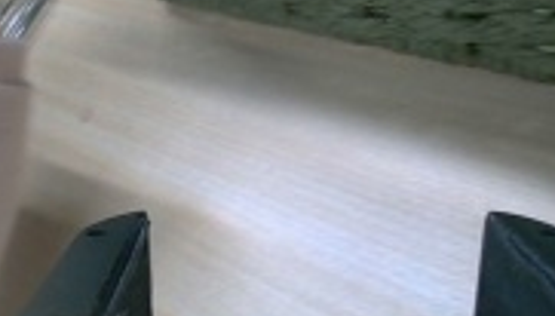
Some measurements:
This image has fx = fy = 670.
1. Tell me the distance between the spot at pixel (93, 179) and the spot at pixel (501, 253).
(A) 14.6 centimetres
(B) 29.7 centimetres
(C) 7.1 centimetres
(A) 14.6 centimetres
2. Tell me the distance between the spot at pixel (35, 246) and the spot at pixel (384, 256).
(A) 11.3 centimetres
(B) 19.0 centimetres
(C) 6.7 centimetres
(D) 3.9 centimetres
(A) 11.3 centimetres
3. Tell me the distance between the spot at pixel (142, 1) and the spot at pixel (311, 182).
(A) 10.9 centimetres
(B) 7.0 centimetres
(A) 10.9 centimetres
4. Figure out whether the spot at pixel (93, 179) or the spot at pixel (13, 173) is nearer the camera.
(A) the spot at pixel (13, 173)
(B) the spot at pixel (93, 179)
(A) the spot at pixel (13, 173)
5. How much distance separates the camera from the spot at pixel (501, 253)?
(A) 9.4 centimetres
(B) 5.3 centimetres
(A) 9.4 centimetres
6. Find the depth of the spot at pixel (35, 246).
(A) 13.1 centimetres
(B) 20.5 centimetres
(B) 20.5 centimetres
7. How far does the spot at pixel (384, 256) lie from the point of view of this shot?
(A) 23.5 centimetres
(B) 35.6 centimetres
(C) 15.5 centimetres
(C) 15.5 centimetres
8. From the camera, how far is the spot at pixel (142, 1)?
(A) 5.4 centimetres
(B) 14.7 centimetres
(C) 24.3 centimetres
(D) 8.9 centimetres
(C) 24.3 centimetres
